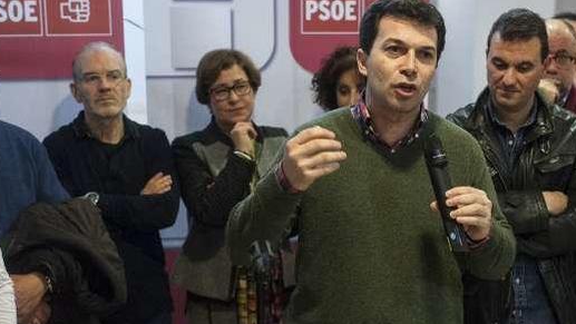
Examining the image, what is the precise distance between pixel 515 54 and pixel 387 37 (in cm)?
60

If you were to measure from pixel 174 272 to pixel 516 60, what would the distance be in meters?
1.30

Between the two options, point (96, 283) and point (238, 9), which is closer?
point (96, 283)

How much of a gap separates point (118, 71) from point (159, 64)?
1.15 ft

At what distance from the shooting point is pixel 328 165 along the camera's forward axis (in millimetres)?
1505

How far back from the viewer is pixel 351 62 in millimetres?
2739

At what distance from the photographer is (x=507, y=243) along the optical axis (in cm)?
170

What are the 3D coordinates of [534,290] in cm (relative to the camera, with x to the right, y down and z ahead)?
(67, 35, 213)

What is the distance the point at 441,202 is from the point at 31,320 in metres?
1.36

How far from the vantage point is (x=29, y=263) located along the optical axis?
233cm

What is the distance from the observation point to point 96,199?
2516 millimetres

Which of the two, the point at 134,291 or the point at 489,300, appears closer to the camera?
the point at 489,300

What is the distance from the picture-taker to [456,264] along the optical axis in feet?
5.71

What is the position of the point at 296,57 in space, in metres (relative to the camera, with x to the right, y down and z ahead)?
(0.04, -0.39, 3.05)

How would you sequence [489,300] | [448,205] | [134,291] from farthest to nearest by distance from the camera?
[134,291], [489,300], [448,205]

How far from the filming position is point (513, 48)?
2127 mm

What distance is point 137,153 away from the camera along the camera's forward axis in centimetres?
265

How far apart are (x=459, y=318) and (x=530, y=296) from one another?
17.7 inches

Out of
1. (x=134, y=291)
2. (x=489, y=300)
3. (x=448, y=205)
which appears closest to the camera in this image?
(x=448, y=205)

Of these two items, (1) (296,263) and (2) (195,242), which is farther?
(2) (195,242)

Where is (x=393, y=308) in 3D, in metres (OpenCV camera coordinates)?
(0.22, 0.31, 1.66)

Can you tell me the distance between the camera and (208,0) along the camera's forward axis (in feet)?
9.74

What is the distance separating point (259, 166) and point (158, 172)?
33cm
